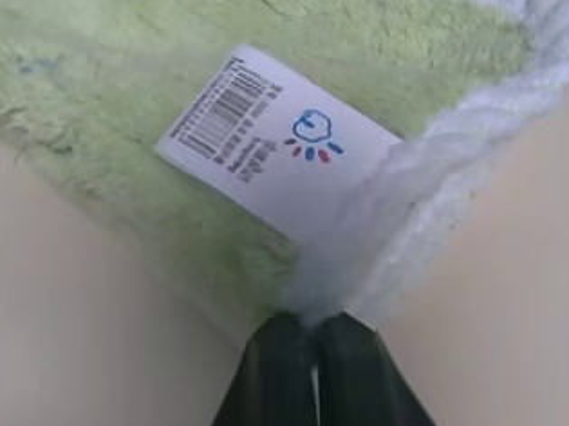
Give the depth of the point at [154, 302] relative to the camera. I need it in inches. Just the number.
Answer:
6.2
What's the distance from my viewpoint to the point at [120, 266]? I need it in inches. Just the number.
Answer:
6.4
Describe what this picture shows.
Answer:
A dark gripper holds the corner of a fuzzy light green cloth with a white edge and a white printed tag, above a plain pale surface.
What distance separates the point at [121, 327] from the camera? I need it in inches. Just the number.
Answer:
6.1
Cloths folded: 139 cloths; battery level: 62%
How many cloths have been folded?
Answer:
139 cloths have been folded.
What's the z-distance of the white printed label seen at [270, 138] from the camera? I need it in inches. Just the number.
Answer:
6.0
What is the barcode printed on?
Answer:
A white tag
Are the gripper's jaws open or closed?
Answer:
The jaws look closed, pinching the edge of the fabric.
